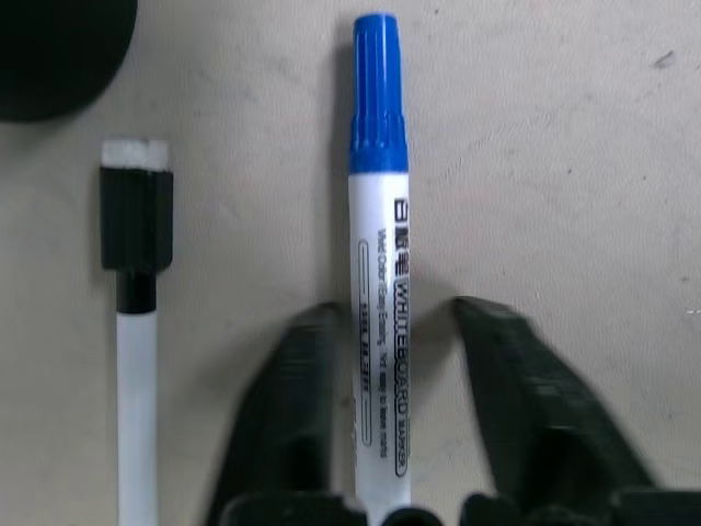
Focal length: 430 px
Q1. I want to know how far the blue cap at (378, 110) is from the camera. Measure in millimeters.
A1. 94

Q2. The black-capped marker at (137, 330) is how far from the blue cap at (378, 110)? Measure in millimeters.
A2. 78

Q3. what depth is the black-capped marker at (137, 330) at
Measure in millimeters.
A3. 106

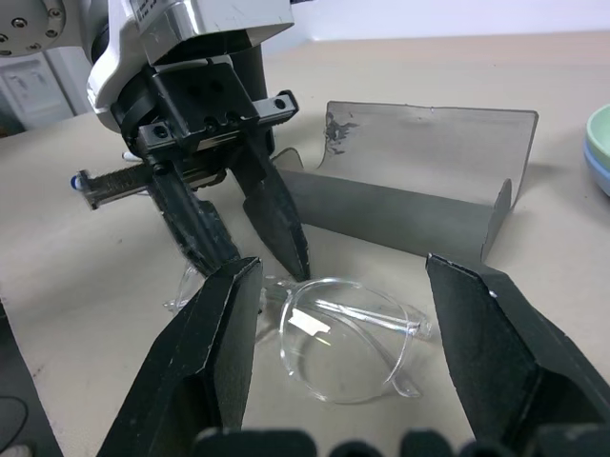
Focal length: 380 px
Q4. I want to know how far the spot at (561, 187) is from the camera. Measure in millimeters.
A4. 227

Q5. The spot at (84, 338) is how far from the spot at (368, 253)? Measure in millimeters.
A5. 154

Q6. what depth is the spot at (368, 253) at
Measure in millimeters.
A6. 209

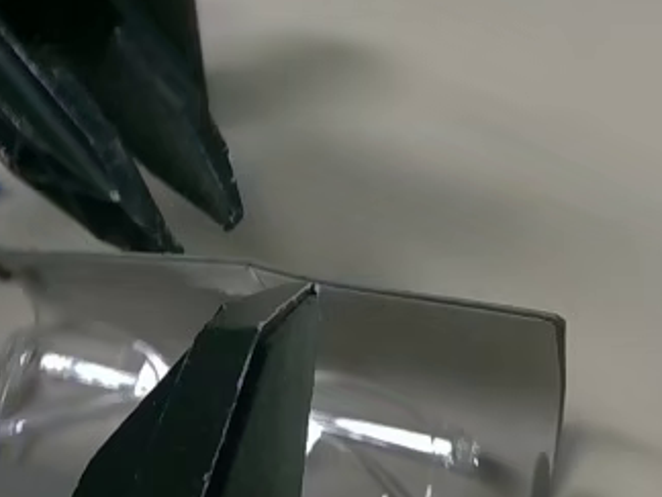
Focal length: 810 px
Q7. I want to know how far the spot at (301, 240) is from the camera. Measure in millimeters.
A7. 271

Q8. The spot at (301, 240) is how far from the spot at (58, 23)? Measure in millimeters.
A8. 104

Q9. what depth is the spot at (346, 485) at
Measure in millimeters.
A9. 191

